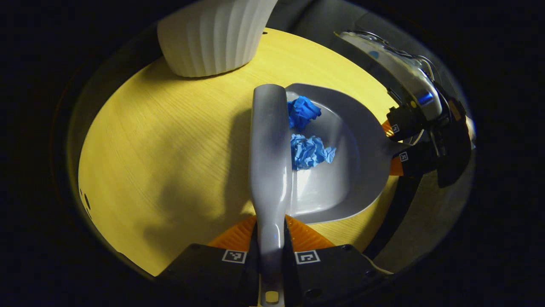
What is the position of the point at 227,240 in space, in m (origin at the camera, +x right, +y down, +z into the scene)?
(-0.032, 0.069, 0.076)

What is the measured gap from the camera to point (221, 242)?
0.073m

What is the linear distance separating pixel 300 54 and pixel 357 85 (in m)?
0.232

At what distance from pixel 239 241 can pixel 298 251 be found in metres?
0.042

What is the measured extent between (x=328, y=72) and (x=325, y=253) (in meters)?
0.480

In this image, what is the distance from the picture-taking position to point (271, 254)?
0.238ft

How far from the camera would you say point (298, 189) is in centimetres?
16.3

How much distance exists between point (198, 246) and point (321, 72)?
47.8 cm

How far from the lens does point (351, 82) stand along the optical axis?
13.53 inches

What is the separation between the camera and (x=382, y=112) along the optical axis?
13.09 inches

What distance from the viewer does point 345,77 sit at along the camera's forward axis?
0.343 metres

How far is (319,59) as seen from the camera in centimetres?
35.4

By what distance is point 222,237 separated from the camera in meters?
0.081

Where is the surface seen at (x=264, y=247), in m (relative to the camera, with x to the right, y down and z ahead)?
(-0.006, 0.074, 0.077)

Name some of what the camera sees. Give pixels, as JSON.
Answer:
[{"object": "small broom", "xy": [269, 153]}, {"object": "dustpan", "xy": [349, 170]}, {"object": "white ribbed garbage bin", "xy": [213, 38]}]
